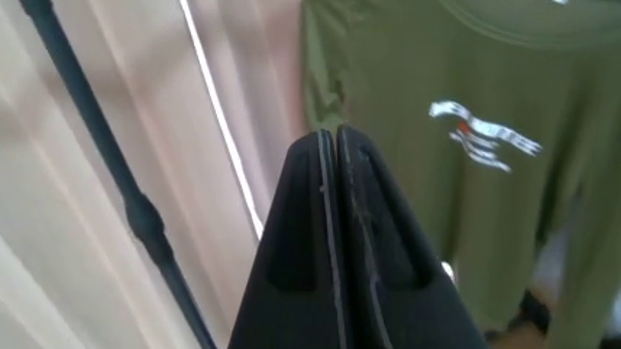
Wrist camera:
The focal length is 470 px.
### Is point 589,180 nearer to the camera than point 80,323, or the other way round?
point 589,180

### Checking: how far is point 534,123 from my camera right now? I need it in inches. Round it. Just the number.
22

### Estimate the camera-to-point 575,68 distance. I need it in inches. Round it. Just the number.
19

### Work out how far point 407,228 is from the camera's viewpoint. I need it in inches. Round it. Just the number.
4

